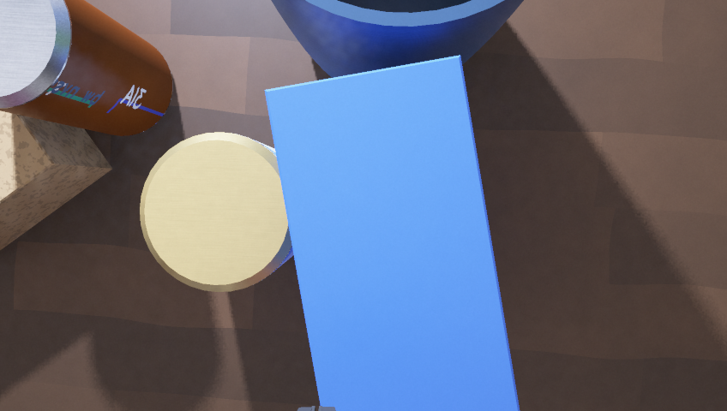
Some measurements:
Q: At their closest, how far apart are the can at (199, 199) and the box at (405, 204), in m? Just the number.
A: 0.007
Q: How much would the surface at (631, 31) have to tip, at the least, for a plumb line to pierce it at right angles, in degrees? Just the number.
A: 0
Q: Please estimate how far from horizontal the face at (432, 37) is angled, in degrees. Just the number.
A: 90
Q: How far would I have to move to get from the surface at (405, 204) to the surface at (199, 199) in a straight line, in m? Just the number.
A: 0.115
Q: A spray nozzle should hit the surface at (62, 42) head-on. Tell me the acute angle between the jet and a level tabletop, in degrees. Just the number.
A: 45
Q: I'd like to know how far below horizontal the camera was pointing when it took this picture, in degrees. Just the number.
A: 88
